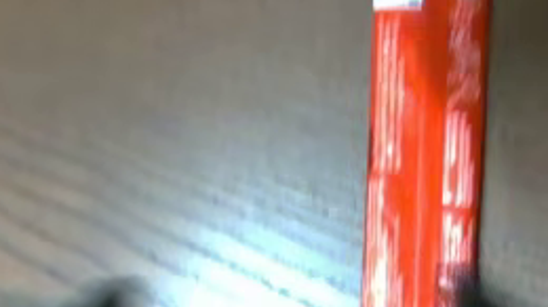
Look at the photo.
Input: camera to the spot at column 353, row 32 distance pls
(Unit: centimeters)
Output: 18.7 centimeters
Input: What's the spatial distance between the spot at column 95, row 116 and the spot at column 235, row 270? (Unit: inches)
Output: 2.5 inches
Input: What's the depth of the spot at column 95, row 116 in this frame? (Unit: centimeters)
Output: 21.4 centimeters
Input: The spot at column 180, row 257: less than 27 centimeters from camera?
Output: yes
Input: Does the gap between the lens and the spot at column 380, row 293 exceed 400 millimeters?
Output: no
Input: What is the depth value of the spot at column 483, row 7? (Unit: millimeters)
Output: 177 millimeters
